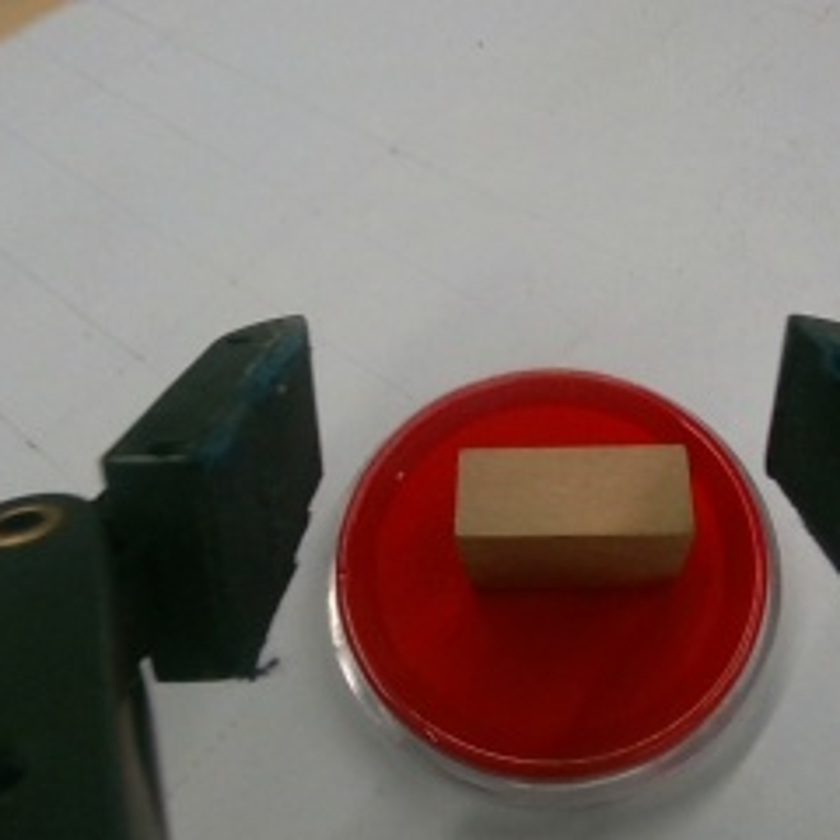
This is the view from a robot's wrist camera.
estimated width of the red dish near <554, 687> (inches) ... 3
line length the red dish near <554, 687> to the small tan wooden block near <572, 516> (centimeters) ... 3
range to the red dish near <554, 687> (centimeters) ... 12
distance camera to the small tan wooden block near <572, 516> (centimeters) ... 11
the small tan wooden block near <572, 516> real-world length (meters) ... 0.03
